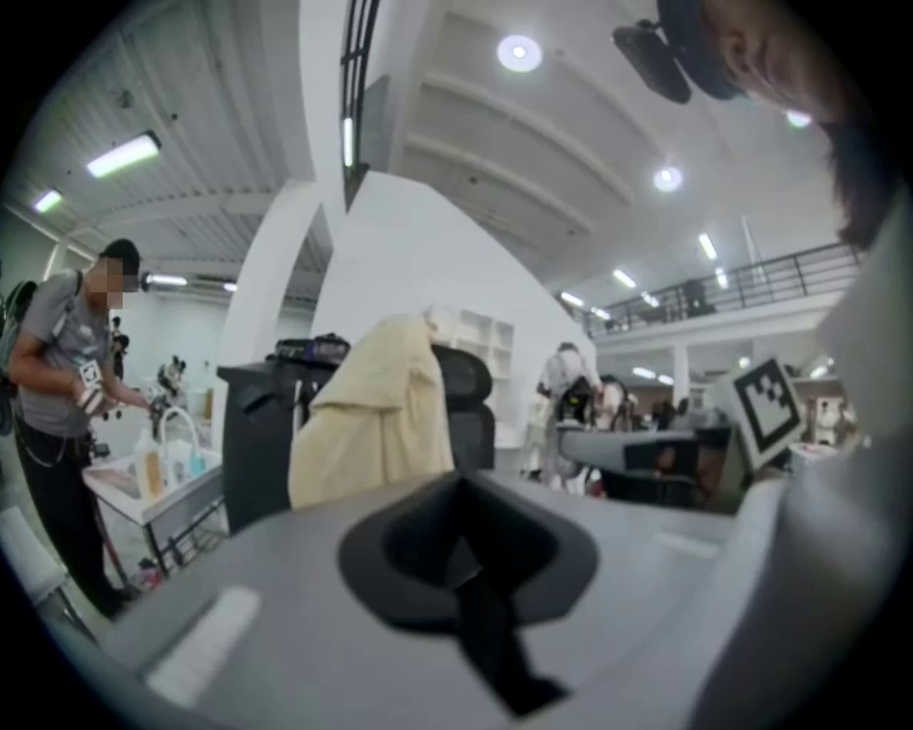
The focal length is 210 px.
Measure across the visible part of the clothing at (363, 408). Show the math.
Physical span ≈ 22.9 cm
Opposite edges: (308, 417), (445, 396)
Apparent span = √((445 - 308)² + (417 - 396)²) = 139 px
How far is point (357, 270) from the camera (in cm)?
203.9
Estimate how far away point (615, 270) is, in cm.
461.0
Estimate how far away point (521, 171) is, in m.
3.817
